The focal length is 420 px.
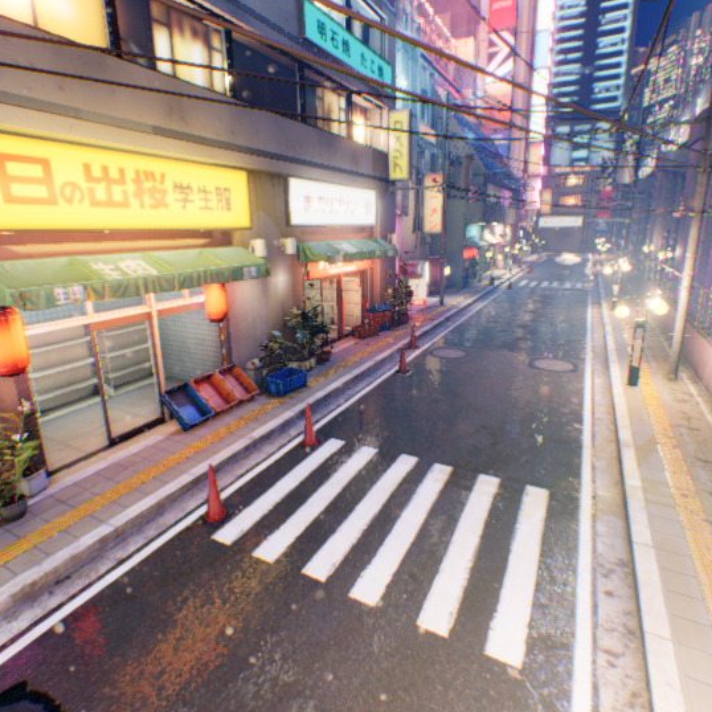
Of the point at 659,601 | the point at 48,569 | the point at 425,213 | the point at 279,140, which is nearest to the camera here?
the point at 659,601

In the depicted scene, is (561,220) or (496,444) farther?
(561,220)

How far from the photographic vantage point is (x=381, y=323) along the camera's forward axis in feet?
54.1

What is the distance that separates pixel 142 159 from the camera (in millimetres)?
7639

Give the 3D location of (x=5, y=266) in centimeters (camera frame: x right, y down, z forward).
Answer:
(-492, -127, 599)

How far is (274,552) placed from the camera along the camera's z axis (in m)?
5.77

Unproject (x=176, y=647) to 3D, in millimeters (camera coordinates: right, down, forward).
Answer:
(-1821, 2955, 4545)

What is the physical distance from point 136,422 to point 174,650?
5.66 meters

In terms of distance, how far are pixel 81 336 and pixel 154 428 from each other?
10.9 feet

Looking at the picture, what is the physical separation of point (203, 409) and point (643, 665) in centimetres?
809

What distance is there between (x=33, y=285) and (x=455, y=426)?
7.75 meters

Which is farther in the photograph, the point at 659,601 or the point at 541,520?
the point at 541,520

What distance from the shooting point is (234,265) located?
29.1 ft

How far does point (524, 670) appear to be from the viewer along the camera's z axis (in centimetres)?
420

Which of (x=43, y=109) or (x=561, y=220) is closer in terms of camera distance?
(x=43, y=109)

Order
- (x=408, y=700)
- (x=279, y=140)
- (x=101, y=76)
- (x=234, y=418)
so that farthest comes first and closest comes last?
(x=279, y=140)
(x=234, y=418)
(x=101, y=76)
(x=408, y=700)

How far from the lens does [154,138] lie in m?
7.64

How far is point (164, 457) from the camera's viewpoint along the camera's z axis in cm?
778

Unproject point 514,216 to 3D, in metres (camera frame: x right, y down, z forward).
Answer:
(14.31, -12.68, 37.26)

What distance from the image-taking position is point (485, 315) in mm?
20094

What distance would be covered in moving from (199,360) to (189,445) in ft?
11.7

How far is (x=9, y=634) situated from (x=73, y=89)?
7.28 metres

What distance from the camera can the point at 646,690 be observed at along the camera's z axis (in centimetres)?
392
